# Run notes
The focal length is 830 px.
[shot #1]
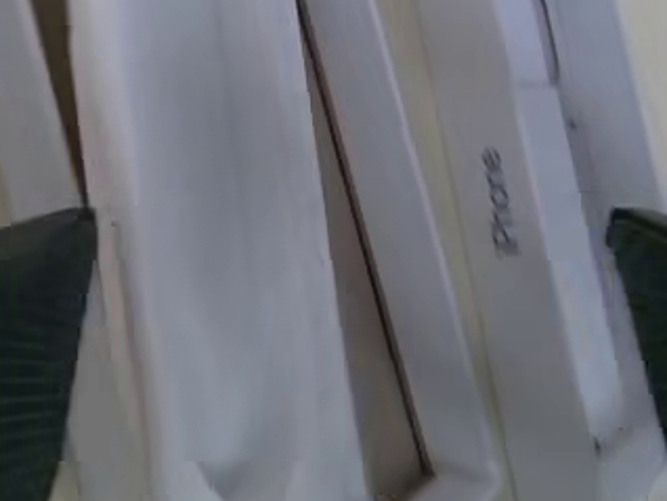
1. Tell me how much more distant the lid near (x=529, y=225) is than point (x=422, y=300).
by 3.6cm
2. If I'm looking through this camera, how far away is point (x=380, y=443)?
Roughly 20.8cm from the viewpoint.
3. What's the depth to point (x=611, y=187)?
About 33.1cm.
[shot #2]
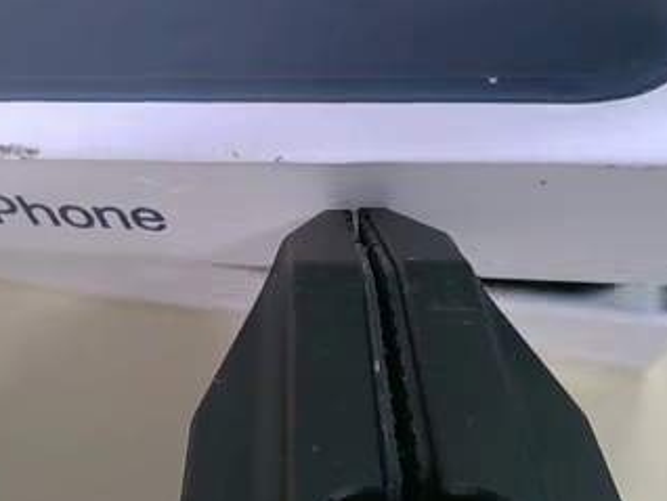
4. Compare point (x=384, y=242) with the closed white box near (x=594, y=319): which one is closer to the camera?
Point (x=384, y=242) is closer to the camera.
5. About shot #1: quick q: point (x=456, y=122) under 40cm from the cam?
Yes
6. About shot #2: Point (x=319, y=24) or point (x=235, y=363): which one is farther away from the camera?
Point (x=319, y=24) is the more distant one.
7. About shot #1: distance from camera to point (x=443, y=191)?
Roughly 25.5cm.
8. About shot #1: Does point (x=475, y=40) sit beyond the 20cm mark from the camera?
Yes
